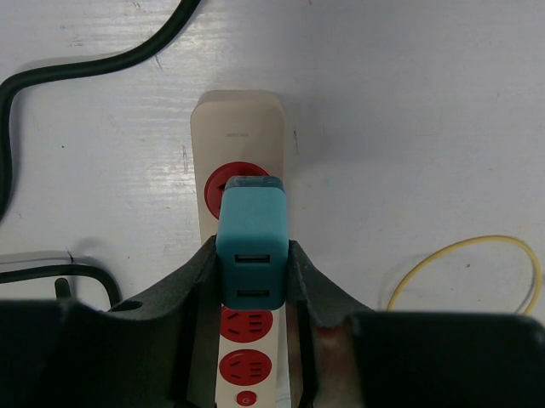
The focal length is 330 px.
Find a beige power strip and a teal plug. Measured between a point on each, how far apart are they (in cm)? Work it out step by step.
Beige power strip: at (237, 125), depth ≈ 15.7 cm
Teal plug: at (252, 240), depth ≈ 11.8 cm
Gap in the image plane ≈ 5.1 cm
Depth gap = 15.7 - 11.8 = 3.9 cm
Distance = √(gap in the image plane² + depth gap²) = √(5.1² + 3.9²) = 6.4 cm
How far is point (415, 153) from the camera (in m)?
0.200
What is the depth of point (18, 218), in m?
0.204
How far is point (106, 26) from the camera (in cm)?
15.9
